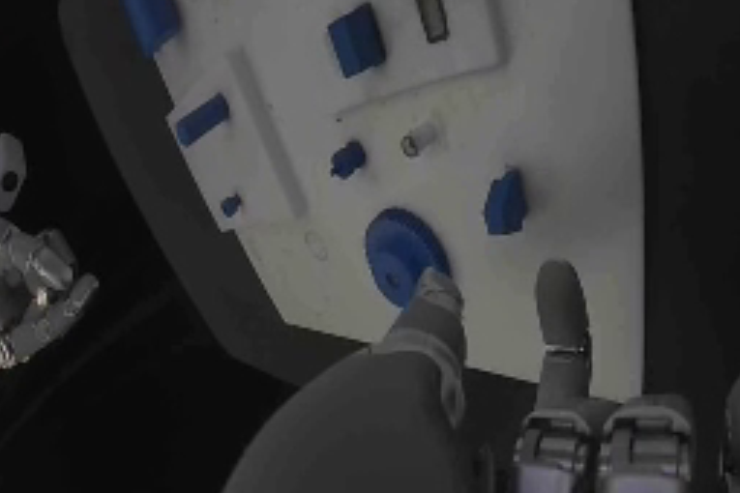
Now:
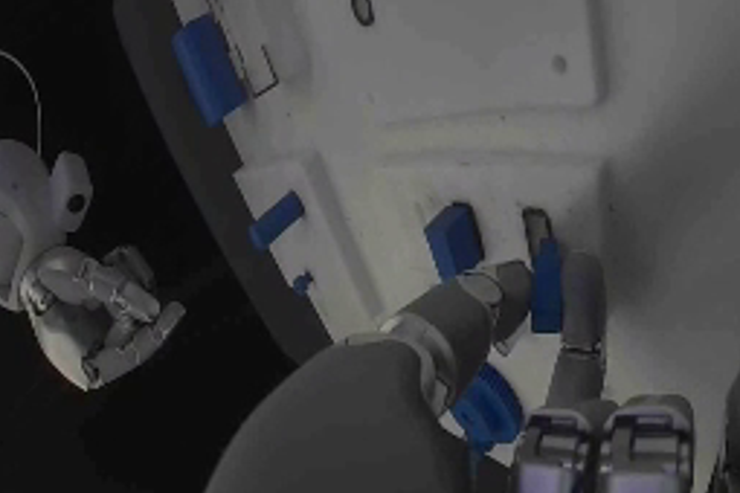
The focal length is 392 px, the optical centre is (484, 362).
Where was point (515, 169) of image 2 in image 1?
out of view
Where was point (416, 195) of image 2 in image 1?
[325, 21]
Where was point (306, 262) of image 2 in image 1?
[233, 179]
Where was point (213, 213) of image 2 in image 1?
[150, 202]
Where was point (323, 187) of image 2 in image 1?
[245, 74]
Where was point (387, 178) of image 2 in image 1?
[299, 20]
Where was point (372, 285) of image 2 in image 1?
[295, 178]
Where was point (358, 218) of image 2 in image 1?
[278, 101]
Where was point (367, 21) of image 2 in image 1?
out of view
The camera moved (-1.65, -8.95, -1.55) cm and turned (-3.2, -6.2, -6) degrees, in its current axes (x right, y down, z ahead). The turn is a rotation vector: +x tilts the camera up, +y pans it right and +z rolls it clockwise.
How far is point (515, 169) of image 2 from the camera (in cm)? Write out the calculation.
Same point in image 1: out of view, so can't triangulate
Estimated depth ≈ 13.0 cm
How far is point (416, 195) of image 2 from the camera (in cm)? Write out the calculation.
Same point in image 1: (325, 21)
Lens distortion: too large to triangulate
Estimated depth ≈ 17.3 cm
